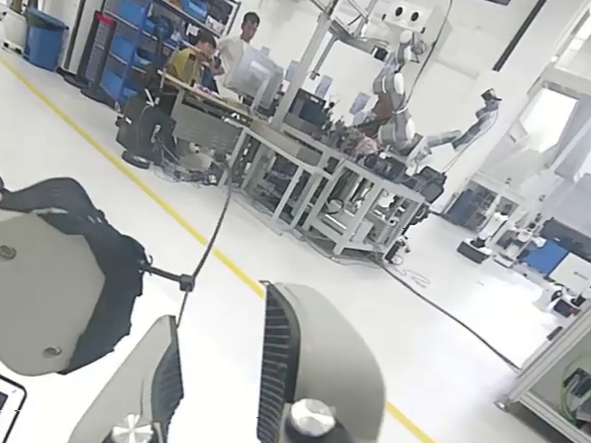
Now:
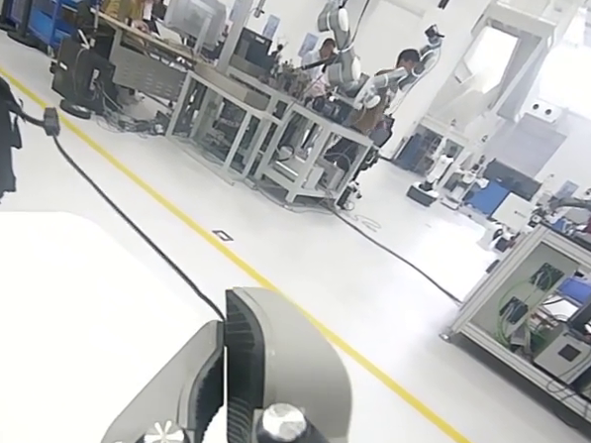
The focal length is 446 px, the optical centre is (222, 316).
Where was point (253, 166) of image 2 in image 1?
[302, 218]
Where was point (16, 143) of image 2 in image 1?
[138, 293]
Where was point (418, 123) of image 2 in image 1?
[469, 179]
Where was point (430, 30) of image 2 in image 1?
[486, 93]
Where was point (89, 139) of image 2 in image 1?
[146, 187]
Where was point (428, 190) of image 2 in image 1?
[480, 247]
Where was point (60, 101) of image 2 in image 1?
[123, 152]
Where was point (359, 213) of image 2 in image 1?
[408, 268]
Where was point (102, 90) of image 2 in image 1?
[162, 143]
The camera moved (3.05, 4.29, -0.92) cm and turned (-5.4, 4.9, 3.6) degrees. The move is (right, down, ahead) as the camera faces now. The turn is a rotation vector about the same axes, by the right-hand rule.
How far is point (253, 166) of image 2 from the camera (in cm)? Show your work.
Same point in image 1: (302, 218)
Lens distortion: small
With the camera's turn undone = (302, 218) rotated by (5.4, -4.9, -3.6) degrees = (257, 170)
Disparity in x = 257 - 253 = 4 px, too small to triangulate
Depth ~ 423.2 cm
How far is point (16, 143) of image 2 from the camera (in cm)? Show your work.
Same point in image 1: (138, 293)
Lens distortion: small
With the camera's turn undone = (138, 293) rotated by (5.4, -4.9, -3.6) degrees = (94, 256)
Disparity in y = 256 - 143 = 113 px
Pixels from centre = 256 - 316 = -60 px
Depth = (focal length * move down - pixels from centre * move ahead) / disparity = (446 * 4.29 - (-60) * (-0.92)) / 113 = (1913.34 - 55.2) / 113 = 1858.14 / 113 = 16.4 cm
